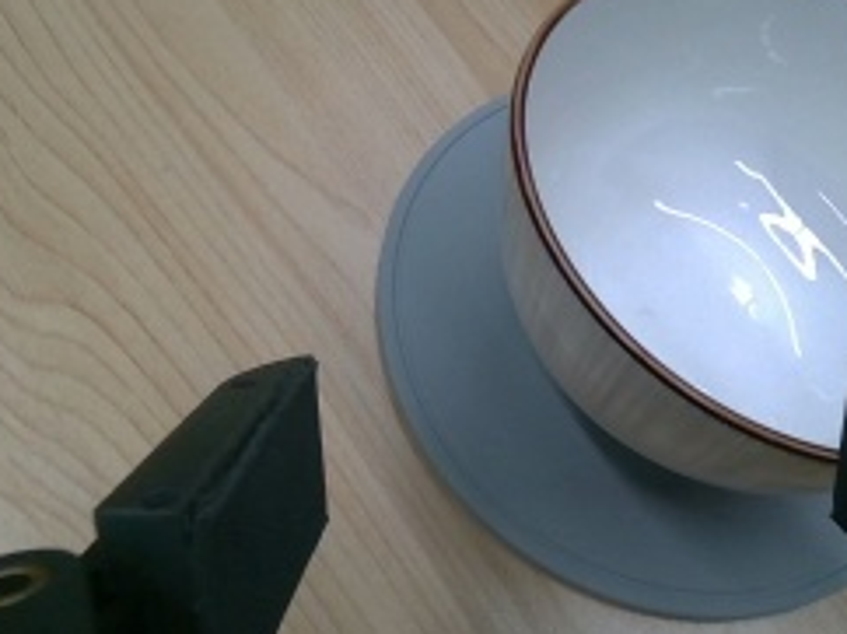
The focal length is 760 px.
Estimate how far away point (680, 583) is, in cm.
17.2
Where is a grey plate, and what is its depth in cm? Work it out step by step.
Location: (481, 401)
Endpoints: (397, 200), (737, 618)
Apparent size = √((737 - 397)² + (618 - 200)²) = 539 px
Actual size ≈ 13.1 cm
Depth = focal length × actual size / apparent size = 760 × 13.1 / 539 = 18.5 cm
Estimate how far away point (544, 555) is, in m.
0.17
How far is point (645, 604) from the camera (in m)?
0.17
